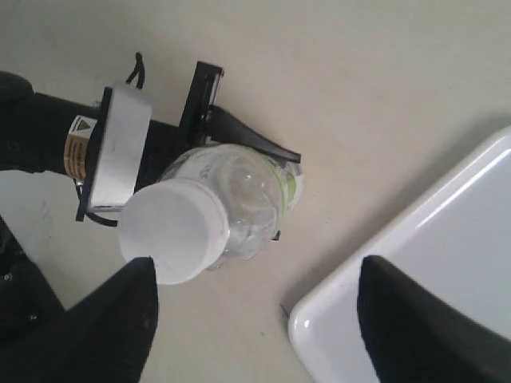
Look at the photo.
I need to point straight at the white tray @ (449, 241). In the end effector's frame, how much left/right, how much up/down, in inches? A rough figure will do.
6 inches right / 3 inches down.
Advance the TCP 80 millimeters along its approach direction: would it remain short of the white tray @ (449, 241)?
Yes.
